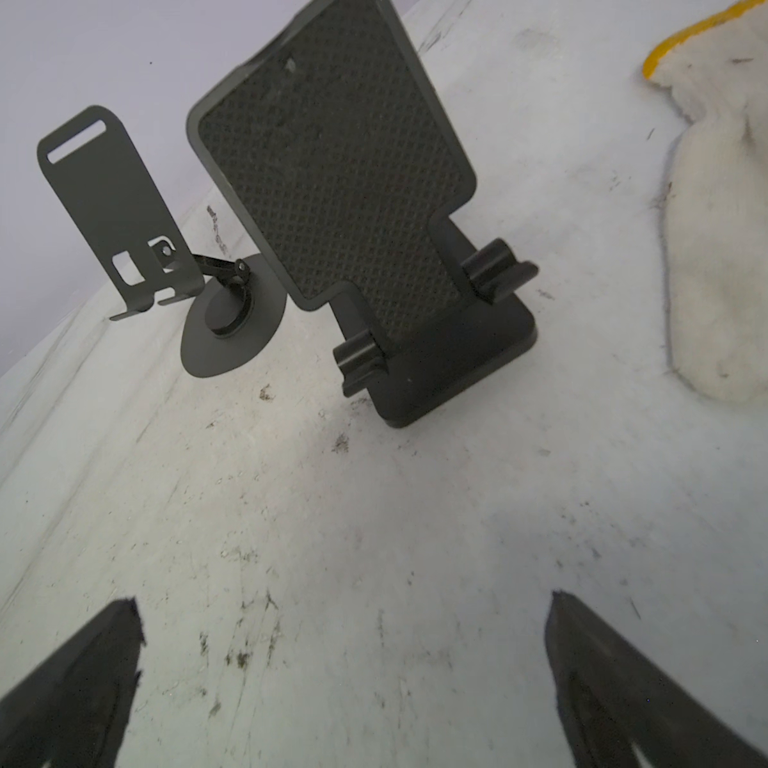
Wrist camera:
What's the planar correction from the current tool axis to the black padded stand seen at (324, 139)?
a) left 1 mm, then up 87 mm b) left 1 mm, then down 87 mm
a
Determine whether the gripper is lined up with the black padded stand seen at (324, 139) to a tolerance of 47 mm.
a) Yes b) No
b
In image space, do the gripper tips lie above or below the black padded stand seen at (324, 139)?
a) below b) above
a
